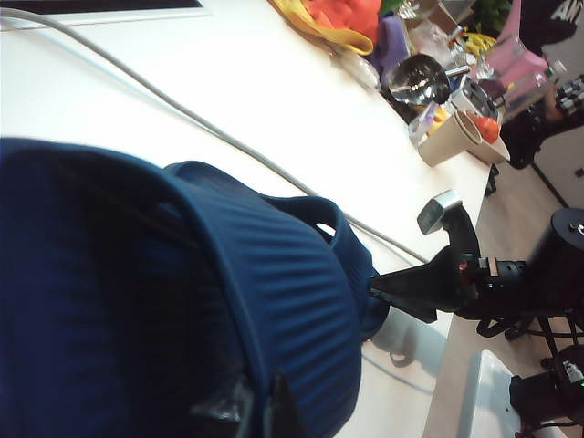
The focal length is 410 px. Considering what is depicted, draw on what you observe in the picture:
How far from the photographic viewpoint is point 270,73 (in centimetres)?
62.2

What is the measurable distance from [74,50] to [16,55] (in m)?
0.056

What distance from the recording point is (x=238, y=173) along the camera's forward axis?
0.466 metres

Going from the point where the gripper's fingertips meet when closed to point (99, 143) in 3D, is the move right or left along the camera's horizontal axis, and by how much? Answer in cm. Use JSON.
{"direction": "left", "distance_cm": 16.8}

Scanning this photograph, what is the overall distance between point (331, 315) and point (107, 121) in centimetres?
33.9

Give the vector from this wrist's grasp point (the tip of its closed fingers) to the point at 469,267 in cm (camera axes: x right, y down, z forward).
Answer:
(16.8, 0.7, 29.4)

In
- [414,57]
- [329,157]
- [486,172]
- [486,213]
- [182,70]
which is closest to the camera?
[182,70]

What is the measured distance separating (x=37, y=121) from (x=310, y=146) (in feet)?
1.121

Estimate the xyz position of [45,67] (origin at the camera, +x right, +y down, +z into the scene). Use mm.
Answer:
(-228, -137, 372)

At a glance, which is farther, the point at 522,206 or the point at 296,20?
the point at 522,206

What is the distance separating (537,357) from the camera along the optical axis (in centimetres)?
236.3

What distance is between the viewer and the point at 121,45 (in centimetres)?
45.0

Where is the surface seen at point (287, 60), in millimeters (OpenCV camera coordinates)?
(-20, -260, 677)

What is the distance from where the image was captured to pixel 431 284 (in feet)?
1.335

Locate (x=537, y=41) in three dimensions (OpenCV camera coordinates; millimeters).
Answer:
(920, -693, 1612)

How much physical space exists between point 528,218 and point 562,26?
2132 millimetres

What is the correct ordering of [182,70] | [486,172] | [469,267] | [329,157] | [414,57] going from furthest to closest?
1. [486,172]
2. [414,57]
3. [329,157]
4. [182,70]
5. [469,267]

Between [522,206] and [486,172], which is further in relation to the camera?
[522,206]

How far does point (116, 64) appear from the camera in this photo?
16.86 inches

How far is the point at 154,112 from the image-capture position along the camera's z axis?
16.96 inches

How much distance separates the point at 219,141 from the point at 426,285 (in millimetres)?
273

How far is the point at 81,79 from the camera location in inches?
15.44

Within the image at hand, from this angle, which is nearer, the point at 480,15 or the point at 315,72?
the point at 315,72

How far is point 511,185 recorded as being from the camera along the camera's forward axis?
3.541 meters

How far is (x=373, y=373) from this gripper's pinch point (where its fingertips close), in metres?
0.383

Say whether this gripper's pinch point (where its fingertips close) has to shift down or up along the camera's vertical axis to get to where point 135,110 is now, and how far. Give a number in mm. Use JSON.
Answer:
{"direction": "up", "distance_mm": 147}

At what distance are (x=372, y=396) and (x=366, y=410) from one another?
0.018 m
